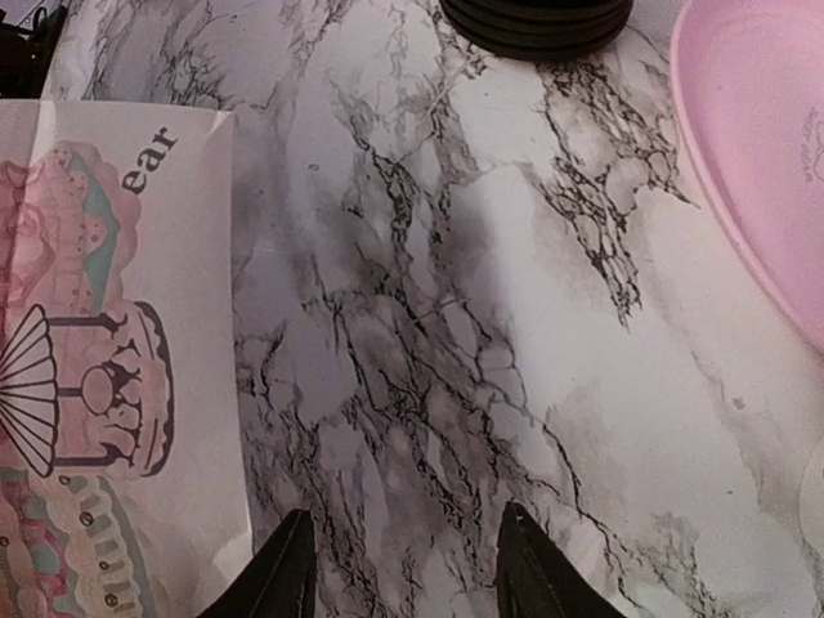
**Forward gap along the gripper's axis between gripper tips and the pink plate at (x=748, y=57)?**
11.3 cm

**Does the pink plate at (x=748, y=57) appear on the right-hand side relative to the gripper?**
yes

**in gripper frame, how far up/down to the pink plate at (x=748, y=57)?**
13.0 cm up

